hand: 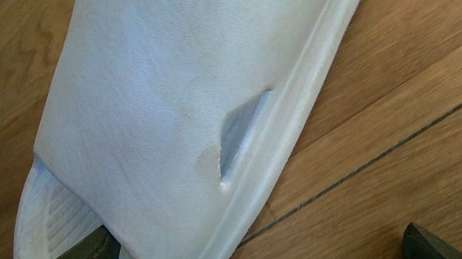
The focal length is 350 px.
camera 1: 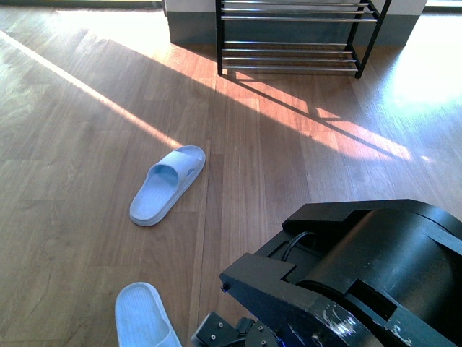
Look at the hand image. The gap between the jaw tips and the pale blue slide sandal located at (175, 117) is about 4.1 cm.
